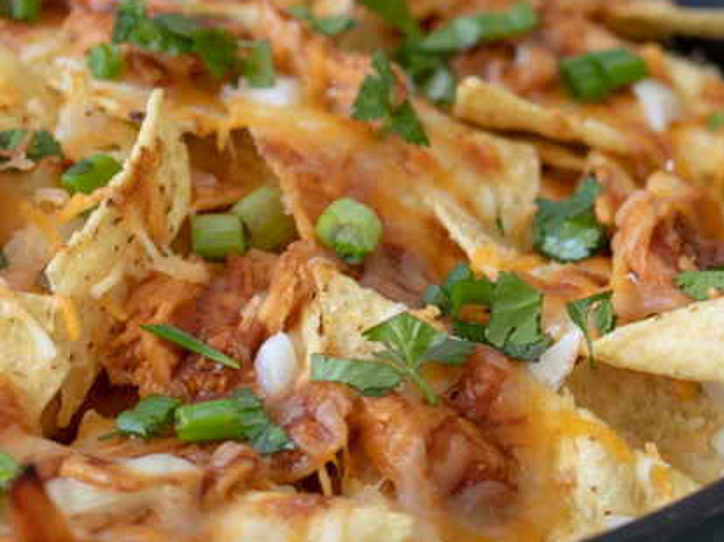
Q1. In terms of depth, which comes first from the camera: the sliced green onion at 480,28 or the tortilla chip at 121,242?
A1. tortilla chip

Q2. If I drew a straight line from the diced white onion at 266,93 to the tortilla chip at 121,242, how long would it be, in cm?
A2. 5.1

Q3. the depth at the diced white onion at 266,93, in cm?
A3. 36.0

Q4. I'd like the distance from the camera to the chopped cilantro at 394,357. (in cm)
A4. 31.6

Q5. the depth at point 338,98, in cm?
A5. 36.3

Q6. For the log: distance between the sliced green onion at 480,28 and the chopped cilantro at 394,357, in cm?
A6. 11.4

